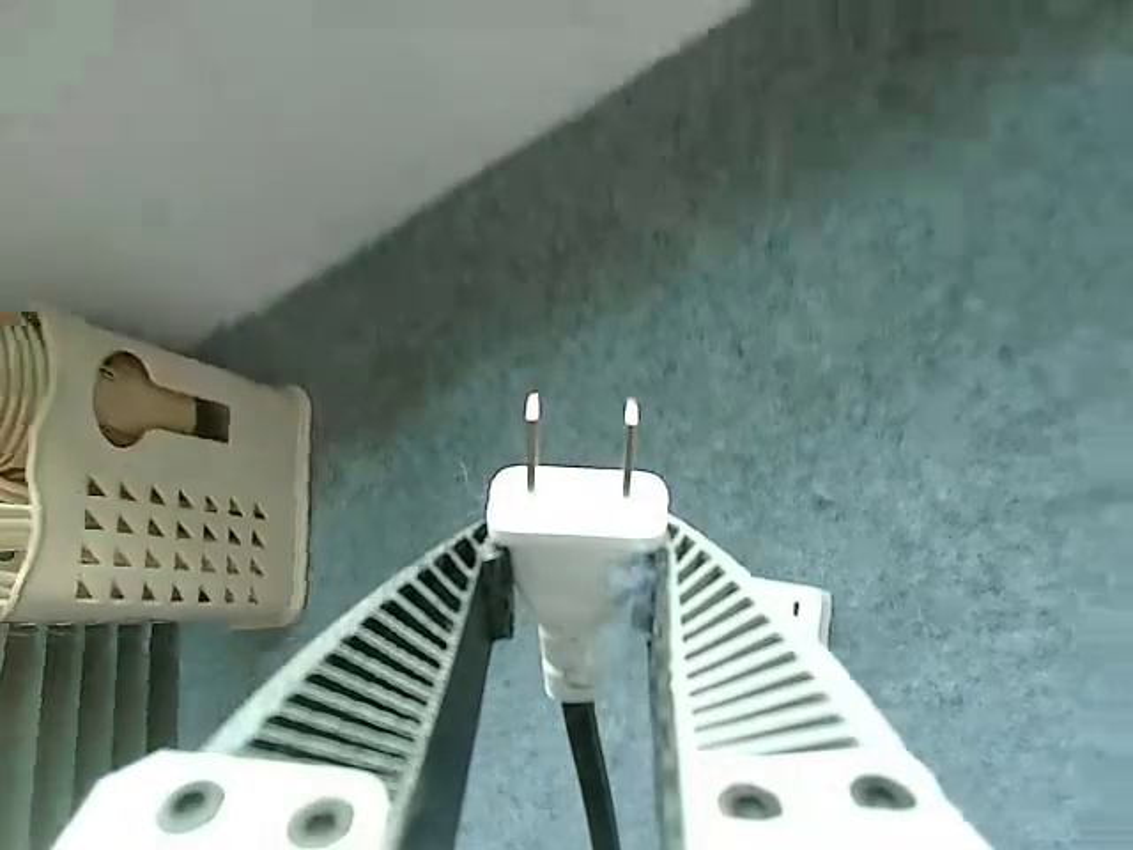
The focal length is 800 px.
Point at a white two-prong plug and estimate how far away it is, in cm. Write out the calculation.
Location: (572, 523)
Endpoints: (488, 504), (625, 562)
Size in the image = √((625 - 488)² + (562 - 504)²) = 149 px
True size ≈ 2.3 cm
Depth = focal length × true size / size in the image = 800 × 2.3 / 149 = 12.3 cm
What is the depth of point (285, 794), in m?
0.07
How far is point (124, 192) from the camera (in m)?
0.41
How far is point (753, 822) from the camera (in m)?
0.07
